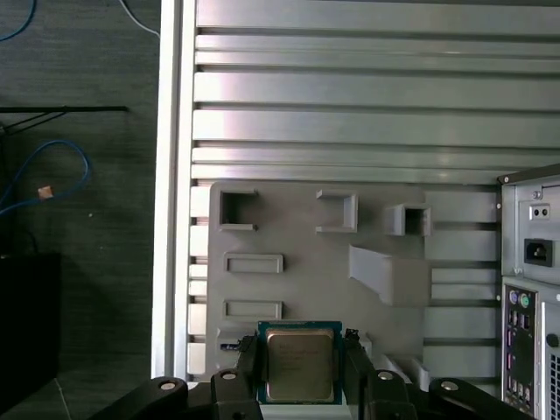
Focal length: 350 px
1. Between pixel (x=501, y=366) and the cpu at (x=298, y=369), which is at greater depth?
Measured from the camera, the farther of pixel (x=501, y=366) and the cpu at (x=298, y=369) is pixel (x=501, y=366).
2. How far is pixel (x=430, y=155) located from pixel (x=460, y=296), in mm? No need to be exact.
Measured in 3D, the distance from pixel (x=430, y=155) to pixel (x=460, y=296) is 149 mm.
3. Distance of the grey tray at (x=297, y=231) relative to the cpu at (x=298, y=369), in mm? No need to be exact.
The distance separating the cpu at (x=298, y=369) and the grey tray at (x=297, y=231) is roughly 206 mm.
